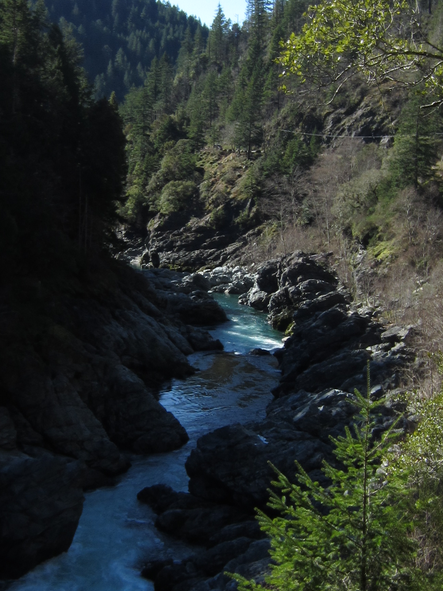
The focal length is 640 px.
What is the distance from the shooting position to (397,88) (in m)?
7.72

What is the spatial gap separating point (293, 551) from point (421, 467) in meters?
3.46

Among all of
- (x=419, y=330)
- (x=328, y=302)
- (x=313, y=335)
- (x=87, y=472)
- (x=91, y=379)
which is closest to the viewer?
(x=87, y=472)

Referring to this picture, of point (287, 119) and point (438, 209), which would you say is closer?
point (438, 209)

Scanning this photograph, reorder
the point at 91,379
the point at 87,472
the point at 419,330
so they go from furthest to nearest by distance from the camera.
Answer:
the point at 419,330 → the point at 91,379 → the point at 87,472

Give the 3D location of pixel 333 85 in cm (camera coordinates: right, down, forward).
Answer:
(115, -223, 685)

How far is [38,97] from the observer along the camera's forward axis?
103 feet

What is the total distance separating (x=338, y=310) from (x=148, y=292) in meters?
11.7

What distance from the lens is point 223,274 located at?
60364mm

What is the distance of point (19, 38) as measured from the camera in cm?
3227

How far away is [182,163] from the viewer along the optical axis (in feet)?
256

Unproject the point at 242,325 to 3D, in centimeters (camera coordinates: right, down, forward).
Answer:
(133, 206, 4628)

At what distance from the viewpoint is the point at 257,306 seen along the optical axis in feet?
170

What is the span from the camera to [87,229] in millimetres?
33633

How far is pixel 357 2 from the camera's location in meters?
6.71

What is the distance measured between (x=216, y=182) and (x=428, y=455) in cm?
6677

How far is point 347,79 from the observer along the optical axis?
6773 millimetres

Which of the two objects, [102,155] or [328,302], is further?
[328,302]

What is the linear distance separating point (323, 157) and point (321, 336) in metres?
29.7

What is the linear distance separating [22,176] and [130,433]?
10727 millimetres

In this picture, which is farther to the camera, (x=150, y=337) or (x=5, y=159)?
(x=150, y=337)

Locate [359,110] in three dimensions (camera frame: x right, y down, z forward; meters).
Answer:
(13.75, -18.97, 66.52)

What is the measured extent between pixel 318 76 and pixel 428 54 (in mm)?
1098
